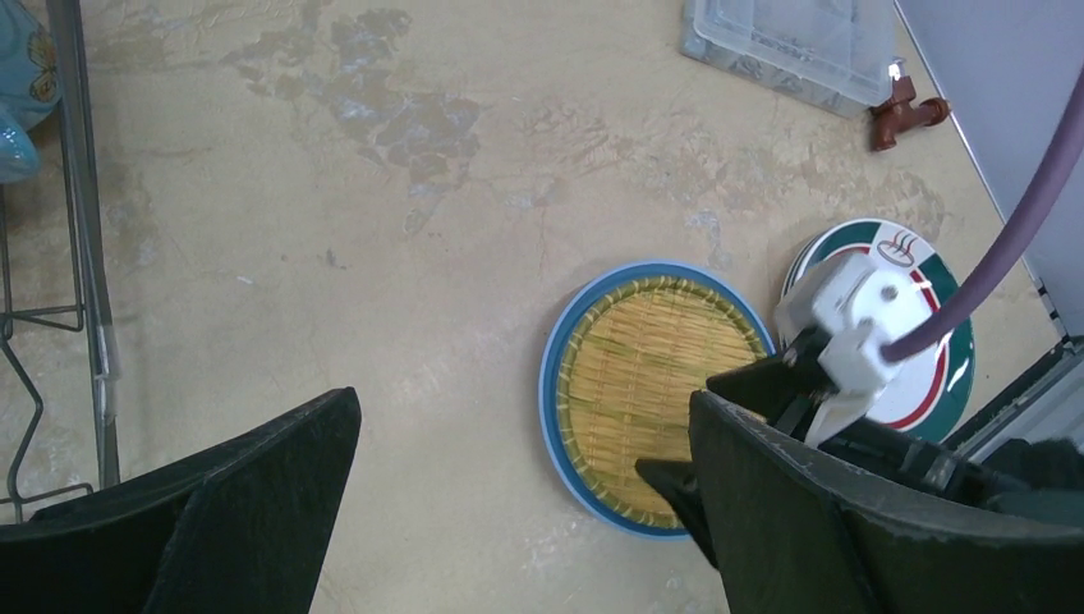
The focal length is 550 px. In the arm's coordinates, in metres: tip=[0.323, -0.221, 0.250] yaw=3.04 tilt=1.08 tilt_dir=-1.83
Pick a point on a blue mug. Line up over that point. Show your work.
Blue mug: at (28, 32)
Going straight down, the gripper lands at: (433, 419)
Error right in the image ≈ -0.227 m
Error up in the image ≈ 0.195 m
Image right, in the arm's axes = (cos(yaw), sin(yaw)) = (cos(3.04), sin(3.04)) = (-0.995, 0.101)
Image up, in the arm's axes = (-sin(yaw), cos(yaw)) = (-0.101, -0.995)
Move = error right × image right + error up × image up = -0.227 × (-0.995, 0.101) + 0.195 × (-0.101, -0.995) = (0.206, -0.217) m
Goal = tip + move = (0.323, -0.221) + (0.206, -0.217) = (0.529, -0.438) m
Length of the move = √(0.206² + (-0.217)²) = 0.299 m
Lined up to begin with (within 0.02 m)? 0.299 ≥ 0.02, so no
